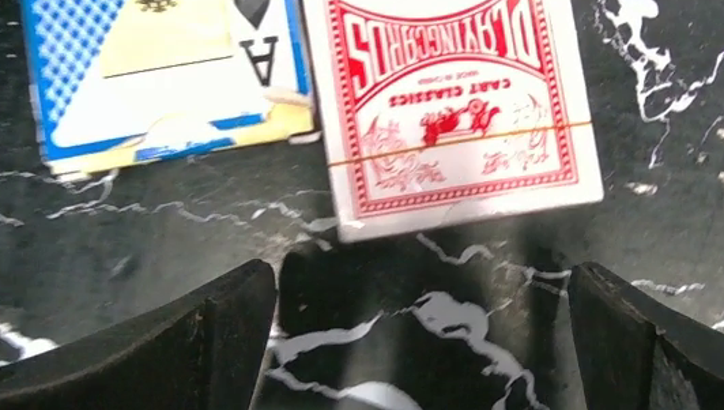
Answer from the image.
Nearer to camera: point (618, 333), or the red deck seen at (449, 48)?
Point (618, 333)
How far from point (600, 143) is the red deck seen at (449, 48), in mm? No need to be exact.
Approx. 51 millimetres
Tell me the distance between the camera and point (717, 113). Give it in mm. No need to be exact.
Approx. 151 millimetres
So is point (600, 143) further from the camera than 100 millimetres, would you say? Reply YES or NO.
YES
How much distance separates the camera from point (271, 375), in mm? No need to be exact.
Approx. 166 millimetres
For this image, is point (366, 241) less than 330 millimetres away from the camera? Reply YES or NO.
YES
What's the depth to point (338, 172), in mm? No need to be exact.
Approx. 147 millimetres
